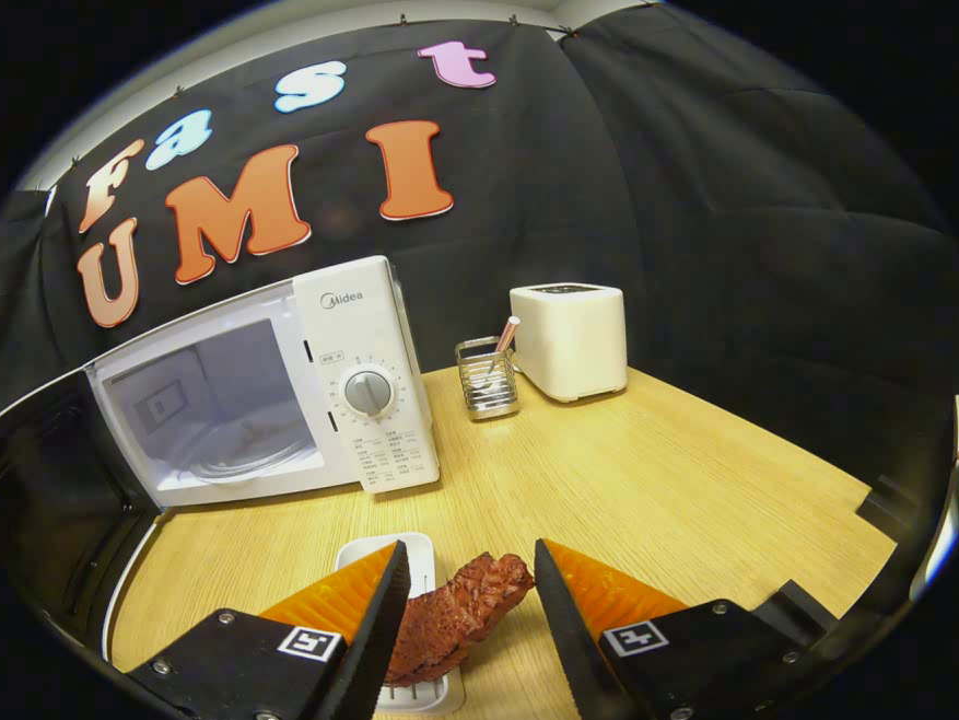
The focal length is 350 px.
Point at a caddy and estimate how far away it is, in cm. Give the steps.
Pixel: (487, 378)
Opposite edges: (458, 368), (514, 369)
Span in pixels = √((514 - 458)² + (369 - 368)²) = 56 px
True span ≈ 7.9 cm
Depth = focal length · true span / span in pixels = 350 · 7.9 / 56 = 49.4 cm
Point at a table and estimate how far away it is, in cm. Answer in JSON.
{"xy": [638, 473], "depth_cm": 29.8}
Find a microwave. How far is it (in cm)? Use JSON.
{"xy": [359, 374], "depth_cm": 27.7}
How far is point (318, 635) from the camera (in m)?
0.063
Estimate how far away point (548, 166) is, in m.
0.604
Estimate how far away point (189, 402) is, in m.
0.447
